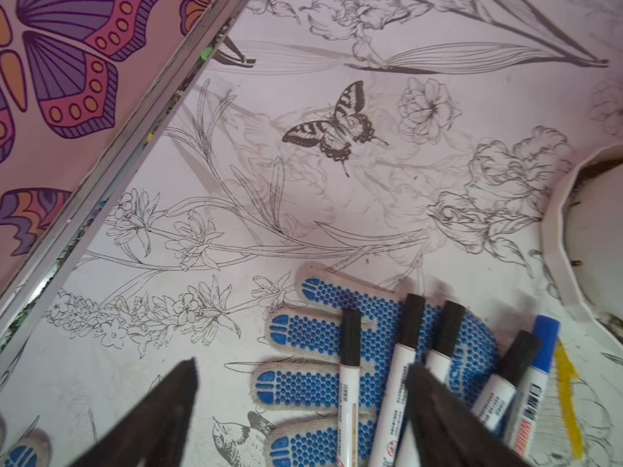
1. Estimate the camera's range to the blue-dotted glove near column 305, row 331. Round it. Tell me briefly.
Roughly 20 centimeters.
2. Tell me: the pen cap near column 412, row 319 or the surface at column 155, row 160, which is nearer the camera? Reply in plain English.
The pen cap near column 412, row 319, by the look of it.
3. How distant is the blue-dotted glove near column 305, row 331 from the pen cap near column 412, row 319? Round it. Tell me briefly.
About 8 centimeters apart.
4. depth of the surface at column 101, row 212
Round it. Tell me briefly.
Depth: 21 centimeters.
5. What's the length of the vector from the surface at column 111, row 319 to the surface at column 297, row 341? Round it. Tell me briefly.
Roughly 14 centimeters in a straight line.
